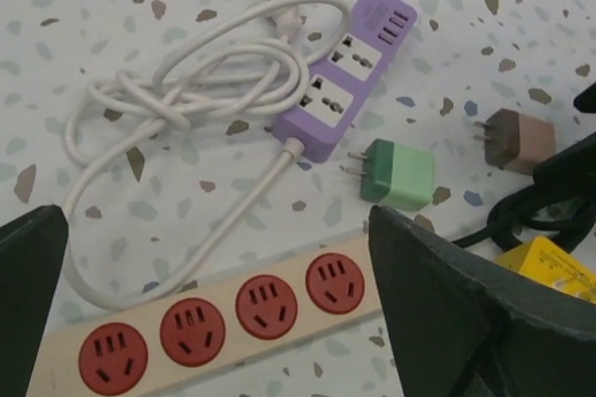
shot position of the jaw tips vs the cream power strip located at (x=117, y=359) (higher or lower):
Higher
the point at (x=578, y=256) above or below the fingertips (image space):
Below
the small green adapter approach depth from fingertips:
0.138 m
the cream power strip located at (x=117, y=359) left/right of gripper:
Left
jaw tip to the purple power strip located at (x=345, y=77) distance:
0.264 m
